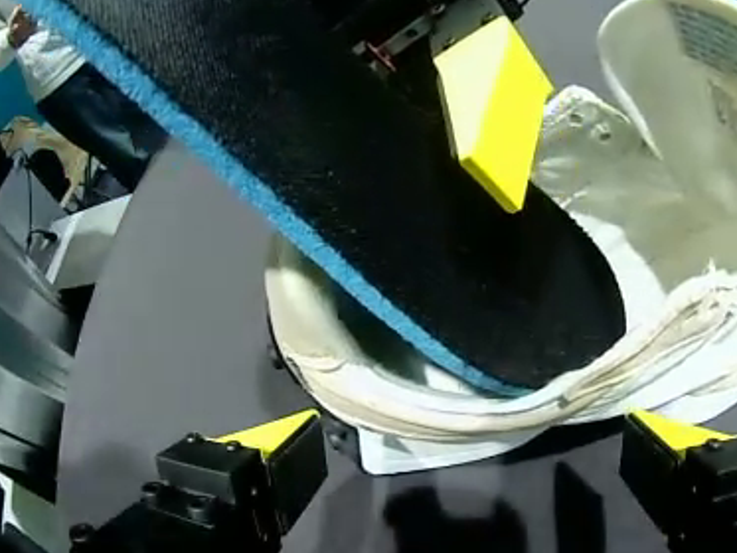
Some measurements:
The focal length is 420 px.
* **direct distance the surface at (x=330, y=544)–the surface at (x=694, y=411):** 18.1 cm
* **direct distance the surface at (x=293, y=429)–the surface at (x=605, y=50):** 14.4 cm
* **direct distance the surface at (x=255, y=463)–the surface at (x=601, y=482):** 15.4 cm
